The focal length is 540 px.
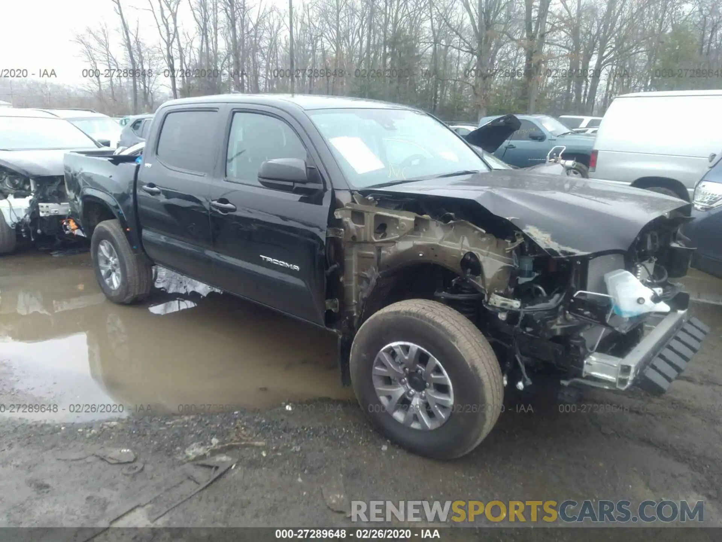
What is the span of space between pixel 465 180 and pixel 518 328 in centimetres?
113

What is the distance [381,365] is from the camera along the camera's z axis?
3037mm

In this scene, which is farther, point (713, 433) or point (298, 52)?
point (298, 52)

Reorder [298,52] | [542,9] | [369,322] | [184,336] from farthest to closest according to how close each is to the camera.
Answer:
[298,52], [542,9], [184,336], [369,322]

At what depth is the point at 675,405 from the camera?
351cm

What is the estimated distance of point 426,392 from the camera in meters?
2.88

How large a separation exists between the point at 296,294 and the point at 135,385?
1.43 metres

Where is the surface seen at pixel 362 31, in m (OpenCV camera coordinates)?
(0.07, -13.02, 29.52)

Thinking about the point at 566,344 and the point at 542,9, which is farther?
the point at 542,9

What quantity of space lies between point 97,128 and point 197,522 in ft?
46.7

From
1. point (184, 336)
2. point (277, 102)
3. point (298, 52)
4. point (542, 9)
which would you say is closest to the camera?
point (277, 102)

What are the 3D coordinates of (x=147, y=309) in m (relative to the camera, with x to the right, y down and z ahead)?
(-2.11, 0.38, 5.35)

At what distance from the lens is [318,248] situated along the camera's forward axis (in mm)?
3301

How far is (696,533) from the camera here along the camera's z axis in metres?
2.49

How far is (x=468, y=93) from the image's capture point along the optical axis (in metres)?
25.4

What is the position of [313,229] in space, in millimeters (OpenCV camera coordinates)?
(-288, -256, 3303)

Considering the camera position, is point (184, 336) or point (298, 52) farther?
point (298, 52)

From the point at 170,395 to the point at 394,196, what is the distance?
2.10 meters

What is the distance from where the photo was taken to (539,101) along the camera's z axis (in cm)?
2452

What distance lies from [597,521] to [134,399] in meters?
2.94

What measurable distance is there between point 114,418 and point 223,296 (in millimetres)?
2369

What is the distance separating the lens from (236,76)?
59.1 feet

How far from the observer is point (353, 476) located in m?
2.87
